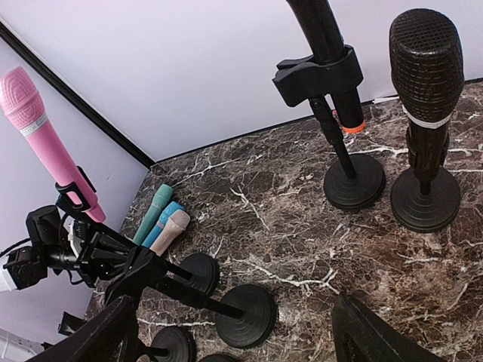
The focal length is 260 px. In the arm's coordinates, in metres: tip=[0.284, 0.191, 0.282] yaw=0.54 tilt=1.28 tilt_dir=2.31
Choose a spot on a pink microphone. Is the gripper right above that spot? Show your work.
Pink microphone: at (20, 101)
Where the gripper would land: (355, 348)
Gap right in the picture ≈ -0.169 m
Gap up in the picture ≈ 0.164 m
Picture right, in the arm's axes = (cos(yaw), sin(yaw)) = (cos(0.54), sin(0.54)) = (0.858, 0.514)
Picture up, in the arm's axes = (-sin(yaw), cos(yaw)) = (-0.514, 0.858)
Move = gap right * picture right + gap up * picture up = -0.169 * (0.858, 0.514) + 0.164 * (-0.514, 0.858) = (-0.229, 0.054) m
Target = tip + move = (0.284, 0.191) + (-0.229, 0.054) = (0.055, 0.245) m
Distance to move = sqrt((-0.229)^2 + 0.054^2) = 0.235 m
Lined up (within 0.02 m)? 0.235 >= 0.02, so no
